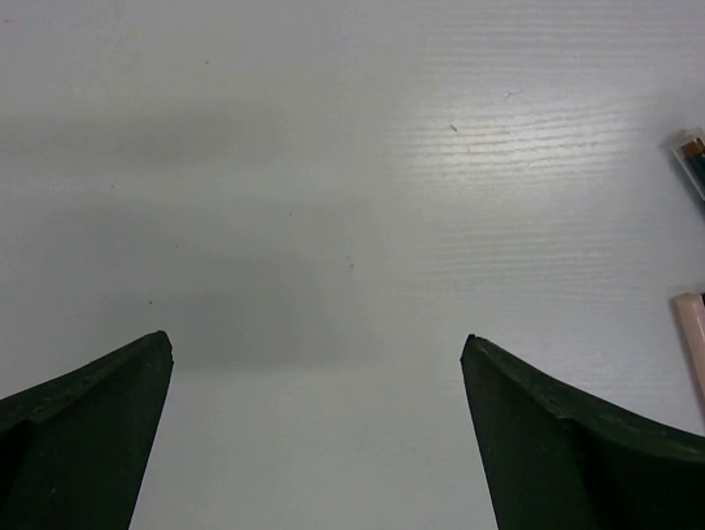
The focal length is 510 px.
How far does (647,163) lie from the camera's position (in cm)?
28.1

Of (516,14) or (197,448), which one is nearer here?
(516,14)

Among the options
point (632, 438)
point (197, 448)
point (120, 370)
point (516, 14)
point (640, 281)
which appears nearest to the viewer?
point (632, 438)

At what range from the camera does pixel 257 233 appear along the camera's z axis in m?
0.288

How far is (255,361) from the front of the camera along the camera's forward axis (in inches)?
11.97

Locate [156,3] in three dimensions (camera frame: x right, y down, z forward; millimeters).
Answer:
(-101, -135, 262)

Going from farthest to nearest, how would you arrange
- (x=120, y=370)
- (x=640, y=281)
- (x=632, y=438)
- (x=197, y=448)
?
1. (x=197, y=448)
2. (x=640, y=281)
3. (x=120, y=370)
4. (x=632, y=438)

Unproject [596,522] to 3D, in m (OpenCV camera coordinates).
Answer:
(0.035, 0.037, 0.073)

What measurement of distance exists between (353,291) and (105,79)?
177 millimetres

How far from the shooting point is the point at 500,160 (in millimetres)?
280

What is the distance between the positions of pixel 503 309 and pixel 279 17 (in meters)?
0.201

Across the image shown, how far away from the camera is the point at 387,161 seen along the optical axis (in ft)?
0.919

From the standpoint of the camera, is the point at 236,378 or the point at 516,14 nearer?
the point at 516,14

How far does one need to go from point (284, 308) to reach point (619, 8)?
237mm

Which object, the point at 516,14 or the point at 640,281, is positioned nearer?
the point at 516,14

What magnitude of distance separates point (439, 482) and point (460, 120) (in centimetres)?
22.2

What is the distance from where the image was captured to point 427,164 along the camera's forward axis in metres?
0.280

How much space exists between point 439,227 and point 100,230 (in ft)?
0.632

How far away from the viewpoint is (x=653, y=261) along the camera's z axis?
0.959 feet

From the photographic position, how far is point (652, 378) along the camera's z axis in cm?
30.7

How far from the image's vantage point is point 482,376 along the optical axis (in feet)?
0.425

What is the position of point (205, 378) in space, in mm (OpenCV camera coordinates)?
(-90, 70, 306)

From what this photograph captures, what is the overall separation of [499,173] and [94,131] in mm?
223
